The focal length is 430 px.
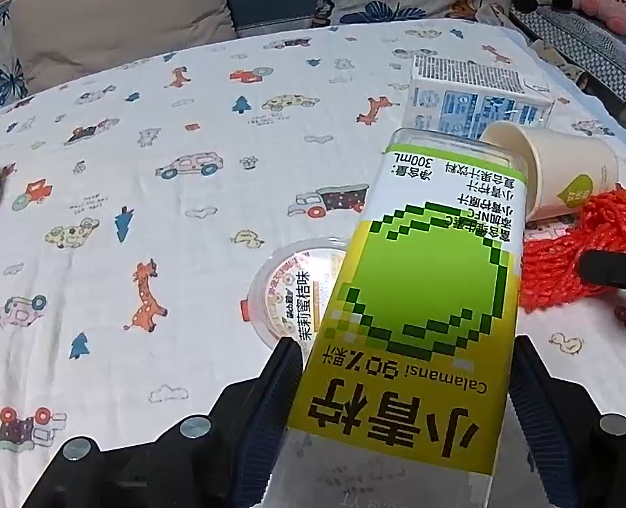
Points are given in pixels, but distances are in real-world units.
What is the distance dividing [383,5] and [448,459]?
3.835 ft

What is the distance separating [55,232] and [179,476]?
28.7cm

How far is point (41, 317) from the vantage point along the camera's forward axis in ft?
0.78

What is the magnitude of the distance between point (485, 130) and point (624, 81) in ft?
2.99

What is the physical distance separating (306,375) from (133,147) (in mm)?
311

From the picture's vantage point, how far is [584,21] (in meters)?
0.90

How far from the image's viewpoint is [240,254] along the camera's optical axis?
0.26 metres

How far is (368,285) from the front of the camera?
0.11 m

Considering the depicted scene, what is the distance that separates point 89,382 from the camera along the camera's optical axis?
209 mm

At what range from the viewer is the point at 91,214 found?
0.968 feet

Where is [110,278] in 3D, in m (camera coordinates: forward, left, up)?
(0.255, 0.133, -0.017)

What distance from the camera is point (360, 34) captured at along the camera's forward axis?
18.98 inches

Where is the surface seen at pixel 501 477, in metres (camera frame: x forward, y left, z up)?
(0.162, -0.081, -0.104)

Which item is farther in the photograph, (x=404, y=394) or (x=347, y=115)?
(x=347, y=115)

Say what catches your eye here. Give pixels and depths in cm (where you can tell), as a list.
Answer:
- red net (596, 230)
- sealed pudding cup (292, 292): 20.6 cm
- clear bottle (430, 306)

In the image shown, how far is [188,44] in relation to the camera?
0.95 metres

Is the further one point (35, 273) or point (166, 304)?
point (35, 273)

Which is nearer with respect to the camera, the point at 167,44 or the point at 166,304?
the point at 166,304
